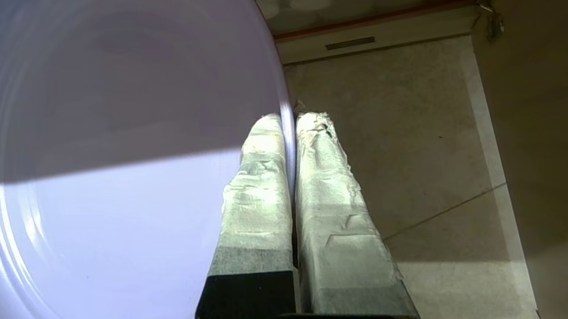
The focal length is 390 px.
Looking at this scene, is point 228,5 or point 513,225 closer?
point 228,5

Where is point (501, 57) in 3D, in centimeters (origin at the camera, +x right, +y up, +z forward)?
(24.3, 11.5, 44.9)

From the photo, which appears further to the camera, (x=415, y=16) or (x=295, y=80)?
(x=295, y=80)

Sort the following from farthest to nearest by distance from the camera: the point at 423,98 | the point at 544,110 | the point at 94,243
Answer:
the point at 423,98, the point at 544,110, the point at 94,243

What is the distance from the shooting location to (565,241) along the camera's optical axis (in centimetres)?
39.1

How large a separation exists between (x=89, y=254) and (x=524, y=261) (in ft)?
2.018

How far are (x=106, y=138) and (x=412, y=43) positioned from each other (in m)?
0.545

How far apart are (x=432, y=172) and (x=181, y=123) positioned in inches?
21.28

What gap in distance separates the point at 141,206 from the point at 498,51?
1.455ft

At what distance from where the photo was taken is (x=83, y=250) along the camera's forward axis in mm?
174

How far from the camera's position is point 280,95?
0.118 meters

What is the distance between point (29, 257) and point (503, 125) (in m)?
0.514

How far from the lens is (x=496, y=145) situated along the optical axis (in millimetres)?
591

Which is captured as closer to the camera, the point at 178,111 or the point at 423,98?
the point at 178,111

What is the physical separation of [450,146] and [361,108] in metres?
0.148

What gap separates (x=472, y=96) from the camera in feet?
1.947

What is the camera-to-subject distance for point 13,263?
18.0cm

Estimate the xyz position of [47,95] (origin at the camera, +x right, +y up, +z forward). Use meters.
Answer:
(-0.115, 0.031, 0.180)

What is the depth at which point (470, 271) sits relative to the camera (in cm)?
61.5

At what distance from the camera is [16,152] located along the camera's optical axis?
0.611 ft

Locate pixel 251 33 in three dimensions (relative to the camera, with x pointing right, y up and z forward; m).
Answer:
(-0.011, 0.042, 0.128)

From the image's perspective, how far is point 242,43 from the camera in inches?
5.36

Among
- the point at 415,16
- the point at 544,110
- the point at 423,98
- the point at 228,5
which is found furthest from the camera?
the point at 423,98
